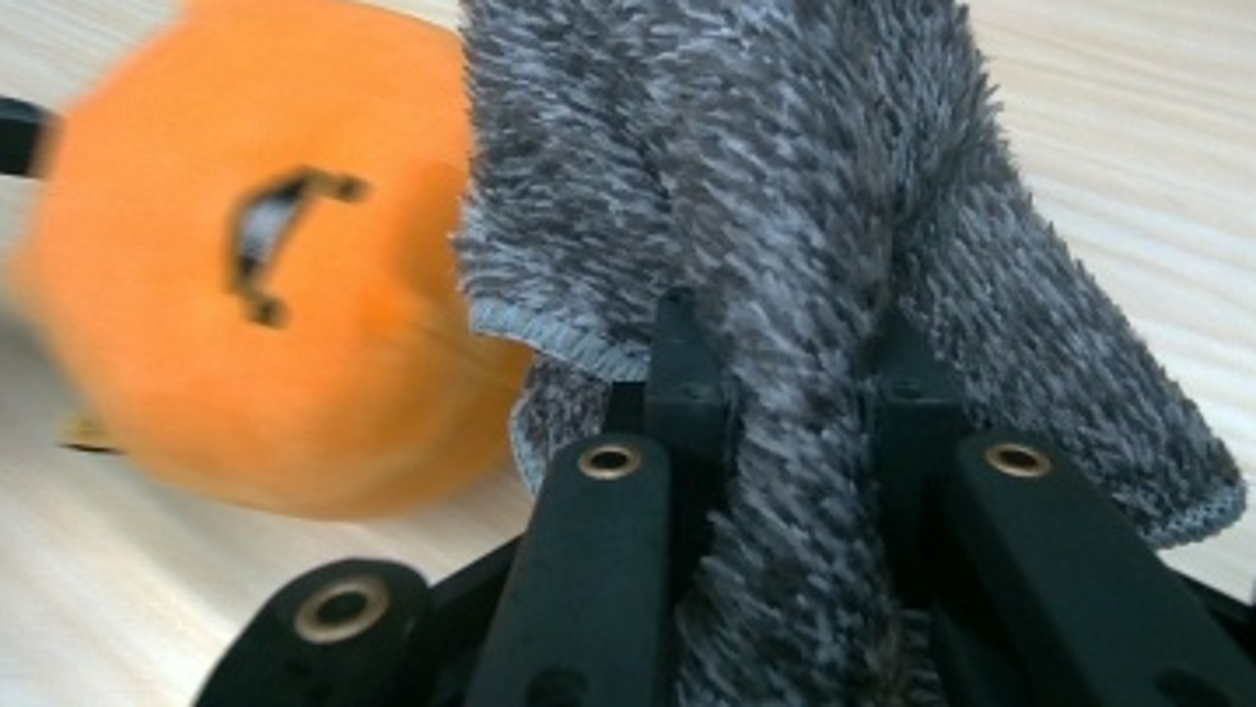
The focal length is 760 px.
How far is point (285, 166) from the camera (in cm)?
16.0
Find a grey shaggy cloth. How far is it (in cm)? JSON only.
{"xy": [746, 148], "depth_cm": 7.9}
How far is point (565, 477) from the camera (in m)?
0.07
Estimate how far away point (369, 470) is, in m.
0.16
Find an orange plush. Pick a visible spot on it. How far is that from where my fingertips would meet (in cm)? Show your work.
Where the fingertips would meet: pixel (765, 334), depth: about 11.2 cm
Orange plush: pixel (236, 281), depth: about 15.3 cm
Forward = object depth - fingertip depth = 15.3 - 11.2 = 4.1 cm
Right of the fingertips: about -10.4 cm
Down from the fingertips: about -0.8 cm
Total distance = sqrt(forward^2 + right^2 + down^2) = sqrt(4.1^2 + (-10.4)^2 + (-0.8)^2) = 11.2 cm
